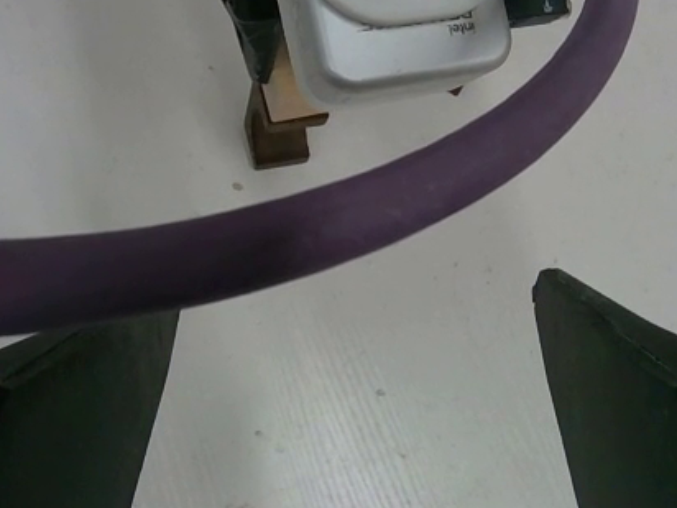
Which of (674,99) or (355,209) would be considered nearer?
(355,209)

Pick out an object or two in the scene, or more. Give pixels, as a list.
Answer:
- cube [286,96]
- brown block [281,142]

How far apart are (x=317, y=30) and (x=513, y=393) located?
10.74 inches

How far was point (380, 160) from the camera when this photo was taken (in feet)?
1.20

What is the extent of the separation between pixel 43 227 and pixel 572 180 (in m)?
0.30

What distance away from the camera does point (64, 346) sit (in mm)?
105

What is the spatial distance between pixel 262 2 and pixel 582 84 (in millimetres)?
115

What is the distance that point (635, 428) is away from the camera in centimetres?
9.1

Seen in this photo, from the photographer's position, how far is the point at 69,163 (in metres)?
0.33

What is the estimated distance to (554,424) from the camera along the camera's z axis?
1.146ft

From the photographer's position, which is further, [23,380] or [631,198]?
[631,198]

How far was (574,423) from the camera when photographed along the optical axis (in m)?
0.12

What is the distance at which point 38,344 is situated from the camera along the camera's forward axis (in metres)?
0.11

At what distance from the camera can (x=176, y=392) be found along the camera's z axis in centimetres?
31.2

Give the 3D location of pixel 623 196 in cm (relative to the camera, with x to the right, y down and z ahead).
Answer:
(18.0, -3.6, 39.7)

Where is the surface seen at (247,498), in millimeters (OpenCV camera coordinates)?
(-41, 111, 308)

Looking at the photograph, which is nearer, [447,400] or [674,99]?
[447,400]

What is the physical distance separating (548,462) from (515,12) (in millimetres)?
277
